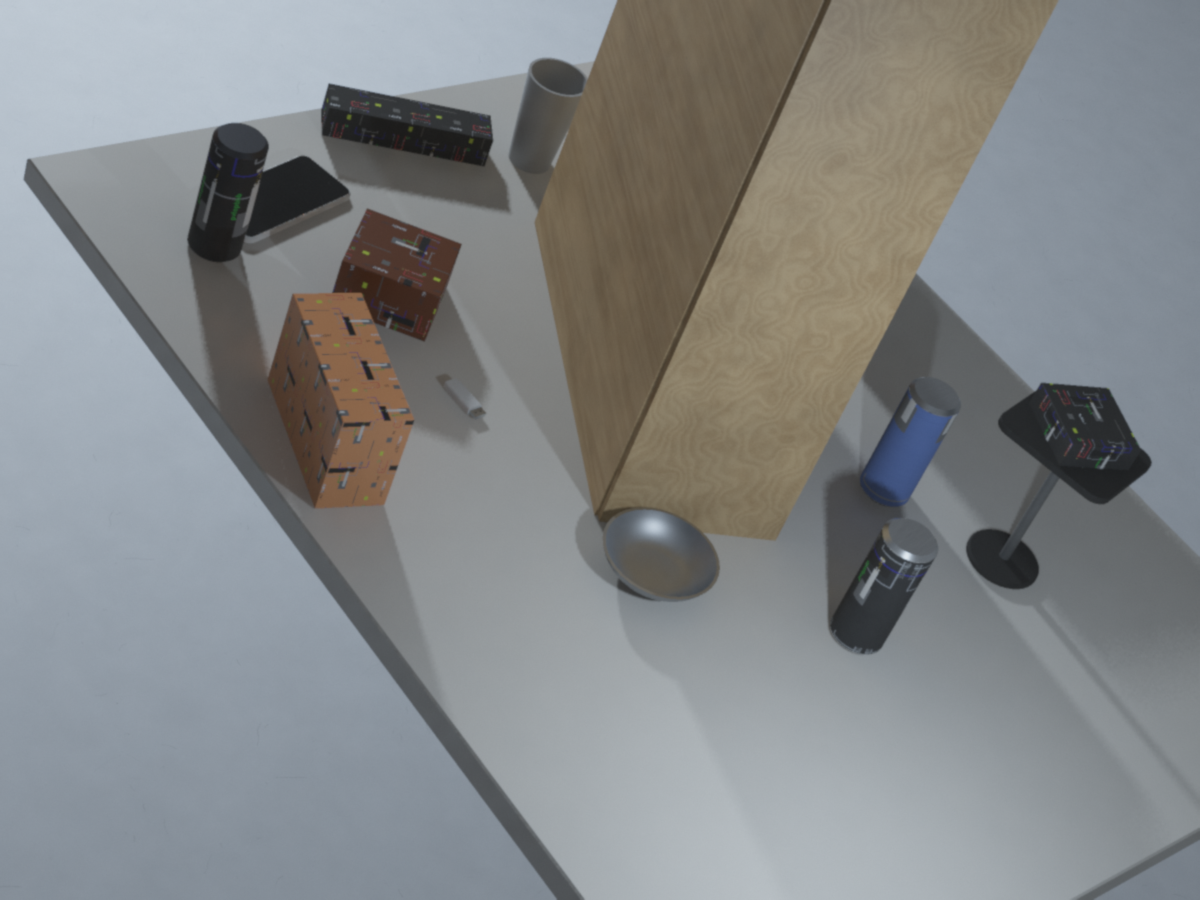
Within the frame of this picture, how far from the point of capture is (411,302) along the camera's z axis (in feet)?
7.169

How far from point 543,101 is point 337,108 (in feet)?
0.702

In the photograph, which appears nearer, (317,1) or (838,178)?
(838,178)

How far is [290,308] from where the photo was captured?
2043 millimetres

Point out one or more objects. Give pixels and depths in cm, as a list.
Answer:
- can (910,441): 219.0 cm

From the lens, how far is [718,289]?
1.926m

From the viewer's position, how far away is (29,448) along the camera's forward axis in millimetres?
3115

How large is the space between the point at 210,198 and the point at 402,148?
1.057 feet

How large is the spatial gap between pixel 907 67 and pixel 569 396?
22.28 inches

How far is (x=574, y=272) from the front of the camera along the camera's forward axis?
7.394ft

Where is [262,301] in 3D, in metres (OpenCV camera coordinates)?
(-0.321, -0.141, 2.182)

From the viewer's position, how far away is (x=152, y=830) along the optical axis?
2.737m

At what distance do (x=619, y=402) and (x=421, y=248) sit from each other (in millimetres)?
280

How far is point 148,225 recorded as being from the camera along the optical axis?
2210 mm

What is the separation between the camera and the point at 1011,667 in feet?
7.025

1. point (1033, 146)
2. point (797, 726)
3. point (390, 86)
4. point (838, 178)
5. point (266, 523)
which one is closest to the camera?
point (838, 178)

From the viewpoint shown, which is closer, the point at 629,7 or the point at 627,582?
the point at 627,582

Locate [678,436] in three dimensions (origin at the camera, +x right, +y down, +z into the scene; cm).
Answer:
(7.0, -1.2, 204.5)
